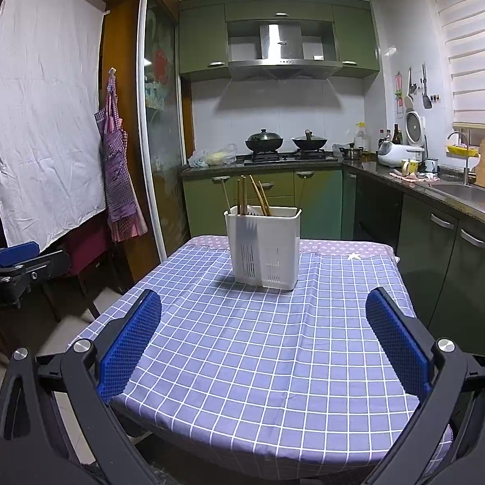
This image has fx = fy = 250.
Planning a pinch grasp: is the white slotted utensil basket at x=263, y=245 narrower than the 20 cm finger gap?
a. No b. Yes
b
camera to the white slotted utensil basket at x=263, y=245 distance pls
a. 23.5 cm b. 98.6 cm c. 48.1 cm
c
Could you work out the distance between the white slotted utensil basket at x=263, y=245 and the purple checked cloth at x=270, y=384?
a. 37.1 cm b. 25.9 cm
b
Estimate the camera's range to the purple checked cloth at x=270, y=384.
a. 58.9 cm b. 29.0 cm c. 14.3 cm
b
